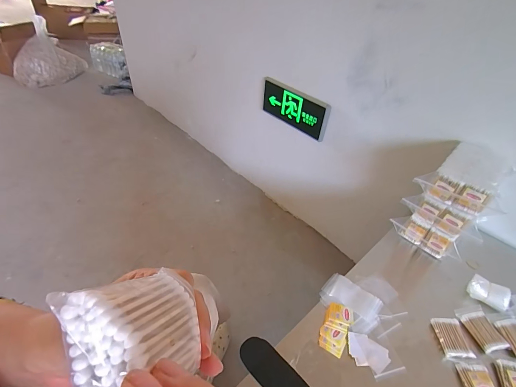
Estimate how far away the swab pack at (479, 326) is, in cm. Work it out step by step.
Edge pixels: (465, 307), (498, 350)
Physical size ~ 11.4 cm
Size in pixels = sqrt((498 - 465)**2 + (350 - 307)**2) = 54 px
Focal length ~ 280 px
Depth = focal length * physical size / size in pixels = 280 * 11.4 / 54 = 59.1 cm
